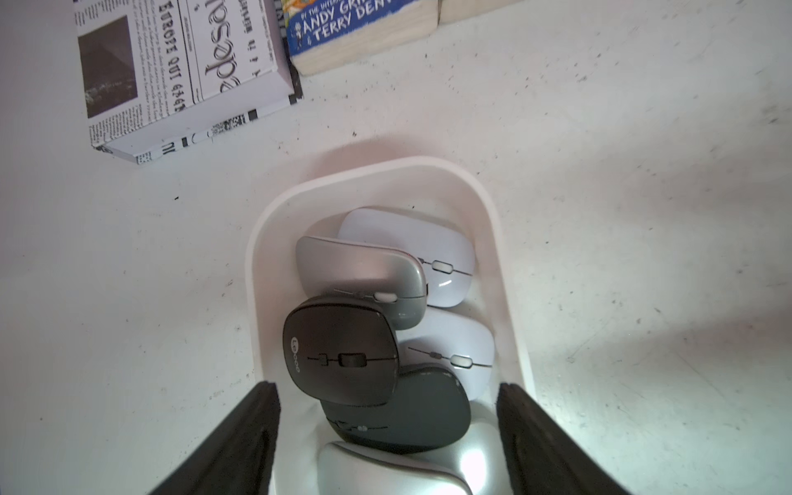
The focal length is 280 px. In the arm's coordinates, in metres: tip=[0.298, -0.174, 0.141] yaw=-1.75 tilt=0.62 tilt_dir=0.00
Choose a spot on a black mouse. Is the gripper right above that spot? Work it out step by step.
Black mouse: at (342, 349)
Where the gripper would land: (415, 341)
Error right in the picture ~ -0.040 m
Error up in the picture ~ 0.003 m
Picture right, in the arm's axes = (cos(yaw), sin(yaw)) = (cos(-1.75), sin(-1.75)) = (-0.178, -0.984)
Picture up, in the arm's axes = (-sin(yaw), cos(yaw)) = (0.984, -0.178)
Move = error right * picture right + error up * picture up = -0.040 * (-0.178, -0.984) + 0.003 * (0.984, -0.178) = (0.010, 0.039) m
New position = tip + move = (0.298, -0.174) + (0.010, 0.039) = (0.308, -0.135) m
Length of the move = sqrt(0.010**2 + 0.039**2) = 0.040 m
Lined up (within 0.02 m)? 0.040 >= 0.02, so no
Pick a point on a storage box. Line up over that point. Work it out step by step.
Storage box: at (376, 169)
Where the gripper would land: (415, 341)
Error right in the picture ~ -0.021 m
Error up in the picture ~ 0.105 m
Picture right, in the arm's axes = (cos(yaw), sin(yaw)) = (cos(-1.75), sin(-1.75)) = (-0.178, -0.984)
Picture up, in the arm's axes = (-sin(yaw), cos(yaw)) = (0.984, -0.178)
Move = error right * picture right + error up * picture up = -0.021 * (-0.178, -0.984) + 0.105 * (0.984, -0.178) = (0.107, 0.002) m
New position = tip + move = (0.298, -0.174) + (0.107, 0.002) = (0.405, -0.172) m
Length of the move = sqrt(0.107**2 + 0.002**2) = 0.107 m
Already lined up (within 0.02 m)? 0.107 >= 0.02, so no
